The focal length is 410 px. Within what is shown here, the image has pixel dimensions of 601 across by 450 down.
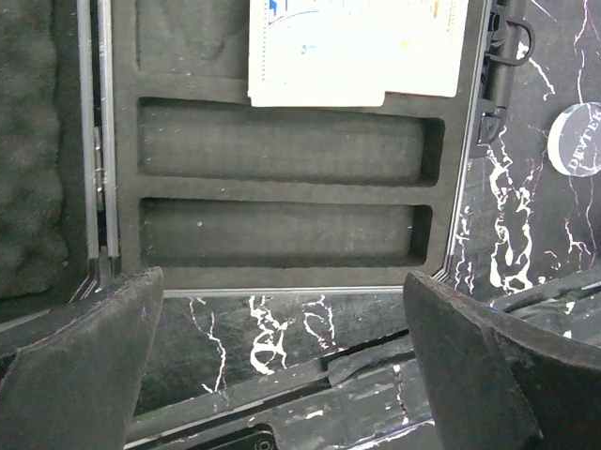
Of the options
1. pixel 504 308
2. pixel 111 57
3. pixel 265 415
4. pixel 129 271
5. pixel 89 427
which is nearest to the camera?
pixel 89 427

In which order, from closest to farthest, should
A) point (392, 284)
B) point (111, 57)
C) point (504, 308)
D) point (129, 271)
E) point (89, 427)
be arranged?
point (89, 427) → point (111, 57) → point (129, 271) → point (392, 284) → point (504, 308)

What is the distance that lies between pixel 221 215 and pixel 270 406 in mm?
174

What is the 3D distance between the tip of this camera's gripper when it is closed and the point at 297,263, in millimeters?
102

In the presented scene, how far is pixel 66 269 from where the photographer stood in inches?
8.31

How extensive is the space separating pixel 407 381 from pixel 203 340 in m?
0.178

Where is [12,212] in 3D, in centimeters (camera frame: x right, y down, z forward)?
(-13.8, -0.6, 18.9)

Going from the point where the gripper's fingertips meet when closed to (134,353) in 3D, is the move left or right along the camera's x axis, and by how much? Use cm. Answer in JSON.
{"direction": "left", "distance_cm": 4.3}

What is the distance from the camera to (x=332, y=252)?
10.58 inches

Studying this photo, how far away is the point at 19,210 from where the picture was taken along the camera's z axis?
191 millimetres

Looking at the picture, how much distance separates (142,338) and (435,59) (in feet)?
0.667

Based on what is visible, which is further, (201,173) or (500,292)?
(500,292)

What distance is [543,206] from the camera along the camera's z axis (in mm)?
337

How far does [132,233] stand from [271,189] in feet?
0.259

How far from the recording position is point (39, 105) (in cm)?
19.0

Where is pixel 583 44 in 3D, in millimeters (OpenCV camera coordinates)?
(215, -137, 312)

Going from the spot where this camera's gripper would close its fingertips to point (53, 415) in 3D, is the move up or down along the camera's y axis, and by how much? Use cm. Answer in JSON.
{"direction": "down", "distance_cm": 2.0}

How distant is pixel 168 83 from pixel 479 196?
0.795ft

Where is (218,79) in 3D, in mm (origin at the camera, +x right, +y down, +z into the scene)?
(-42, -75, 207)

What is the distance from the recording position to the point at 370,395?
1.121 feet

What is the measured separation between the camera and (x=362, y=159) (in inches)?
10.14

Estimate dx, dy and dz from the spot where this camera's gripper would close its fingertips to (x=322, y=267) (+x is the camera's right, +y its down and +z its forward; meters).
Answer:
(0.020, 0.007, 0.097)

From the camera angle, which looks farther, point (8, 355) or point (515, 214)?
point (515, 214)

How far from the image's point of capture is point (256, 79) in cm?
19.5

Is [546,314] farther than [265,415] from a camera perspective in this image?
Yes

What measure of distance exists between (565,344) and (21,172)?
8.66 inches

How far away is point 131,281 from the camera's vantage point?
0.403 feet
